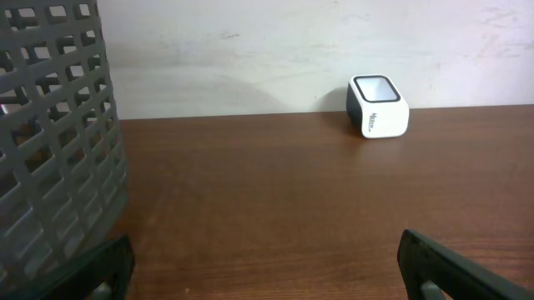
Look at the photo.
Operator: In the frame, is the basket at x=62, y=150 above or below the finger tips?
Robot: Above.
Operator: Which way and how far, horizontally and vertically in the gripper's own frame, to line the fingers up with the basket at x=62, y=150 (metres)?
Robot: 0.169 m to the left, then 0.025 m down.
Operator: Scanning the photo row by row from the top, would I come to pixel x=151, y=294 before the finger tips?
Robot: No.
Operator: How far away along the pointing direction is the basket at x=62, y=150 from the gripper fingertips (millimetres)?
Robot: Roughly 127 mm.
